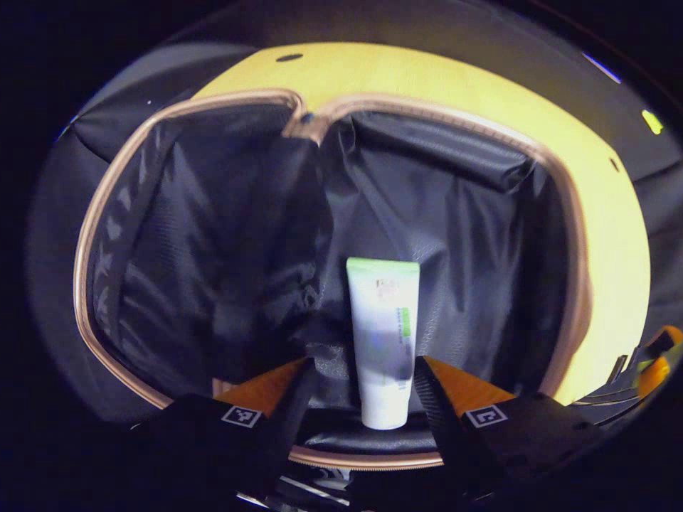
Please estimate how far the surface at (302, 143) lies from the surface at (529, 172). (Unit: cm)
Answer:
22.0cm.
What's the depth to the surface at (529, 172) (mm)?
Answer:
159mm.
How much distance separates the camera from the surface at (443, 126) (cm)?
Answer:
14.8cm.
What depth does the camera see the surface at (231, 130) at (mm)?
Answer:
162mm.
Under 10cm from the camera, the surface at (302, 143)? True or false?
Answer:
False.
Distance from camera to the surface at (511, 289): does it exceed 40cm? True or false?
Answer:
False.
